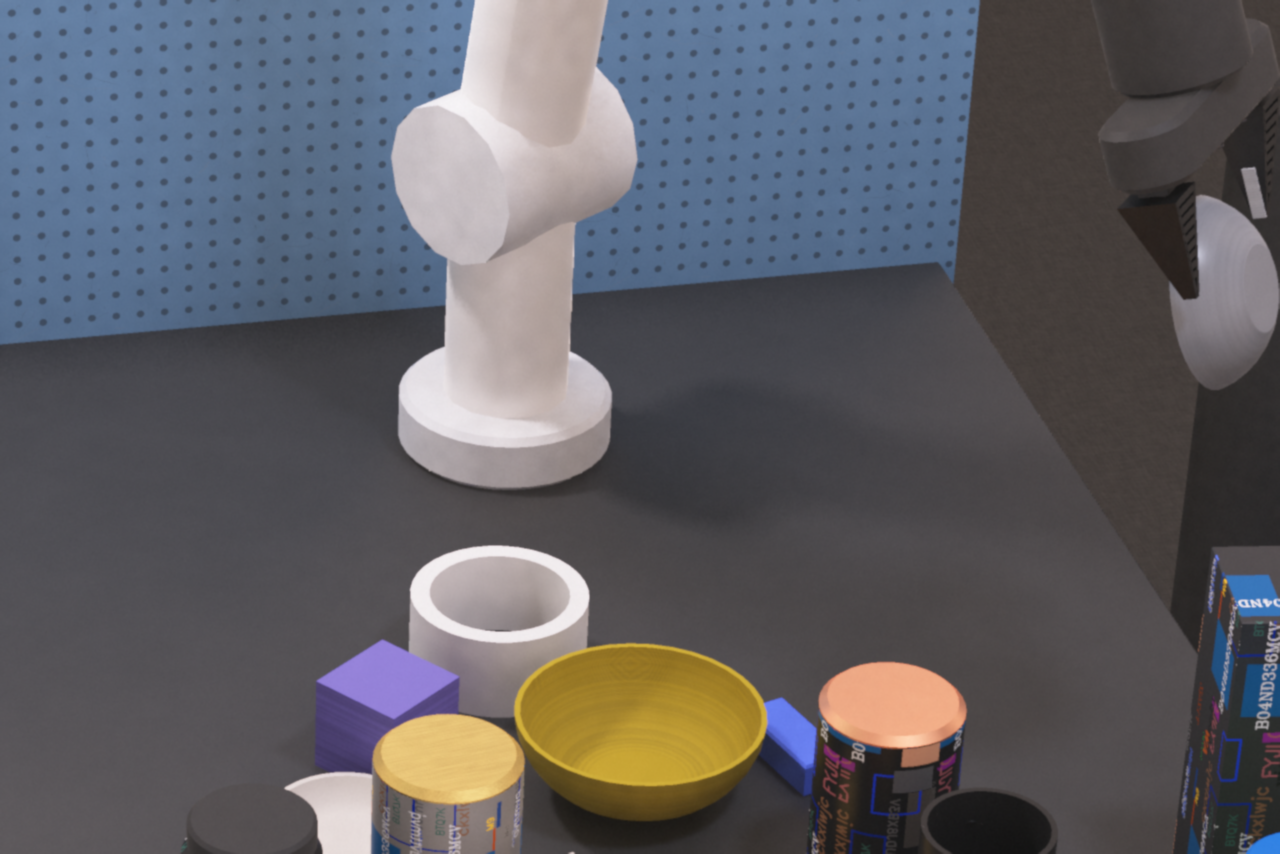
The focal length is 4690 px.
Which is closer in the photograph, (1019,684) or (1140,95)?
(1140,95)

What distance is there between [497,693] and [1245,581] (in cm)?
42.8

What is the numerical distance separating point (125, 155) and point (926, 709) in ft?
2.30

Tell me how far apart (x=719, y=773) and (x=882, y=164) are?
2.108 feet

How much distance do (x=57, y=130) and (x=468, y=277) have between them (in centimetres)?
27.6

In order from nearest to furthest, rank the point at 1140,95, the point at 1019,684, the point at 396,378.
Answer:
1. the point at 1140,95
2. the point at 1019,684
3. the point at 396,378

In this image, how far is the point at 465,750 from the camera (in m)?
2.29

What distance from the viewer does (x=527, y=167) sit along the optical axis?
2608mm

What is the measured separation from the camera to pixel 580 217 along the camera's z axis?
8.772 feet

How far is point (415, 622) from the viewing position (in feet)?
8.24

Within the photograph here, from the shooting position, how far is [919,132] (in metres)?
2.92

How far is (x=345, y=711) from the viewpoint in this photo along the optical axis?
242.8 centimetres

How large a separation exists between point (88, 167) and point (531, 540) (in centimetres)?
36.4

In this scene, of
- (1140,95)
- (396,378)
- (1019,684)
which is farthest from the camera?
(396,378)

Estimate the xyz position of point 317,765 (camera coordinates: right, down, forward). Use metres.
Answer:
(-0.169, 0.177, 2.459)

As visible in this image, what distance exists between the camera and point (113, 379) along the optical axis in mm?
2796

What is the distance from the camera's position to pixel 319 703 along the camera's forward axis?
243.9 centimetres

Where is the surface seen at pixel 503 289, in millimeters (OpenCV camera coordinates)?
(-78, -78, 2666)

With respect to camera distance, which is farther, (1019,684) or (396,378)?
(396,378)

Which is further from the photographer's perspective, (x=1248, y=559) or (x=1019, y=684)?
(x=1019, y=684)

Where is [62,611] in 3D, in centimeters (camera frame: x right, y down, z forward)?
(-31.7, 10.1, 257.6)

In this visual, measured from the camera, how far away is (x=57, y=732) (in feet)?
8.12

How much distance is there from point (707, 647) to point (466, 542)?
0.17m
